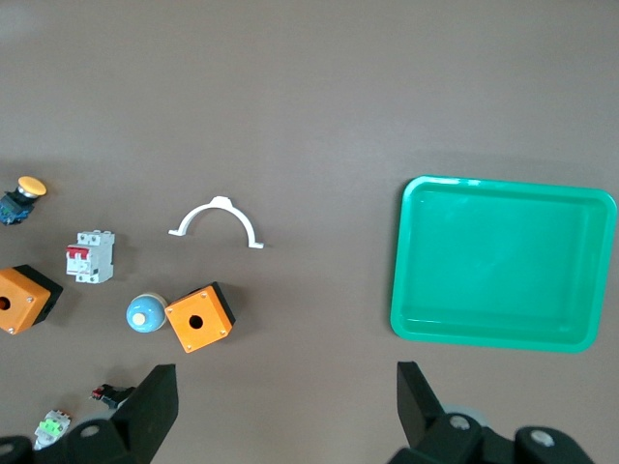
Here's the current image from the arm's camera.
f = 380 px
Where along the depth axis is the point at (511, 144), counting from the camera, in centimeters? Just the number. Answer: 59.2
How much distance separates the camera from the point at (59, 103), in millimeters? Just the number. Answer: 595
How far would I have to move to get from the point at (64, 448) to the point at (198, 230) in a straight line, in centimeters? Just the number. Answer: 53.2
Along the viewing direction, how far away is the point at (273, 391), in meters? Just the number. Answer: 0.641
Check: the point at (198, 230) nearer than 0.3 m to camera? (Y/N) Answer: N
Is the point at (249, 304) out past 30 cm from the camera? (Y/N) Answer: Y
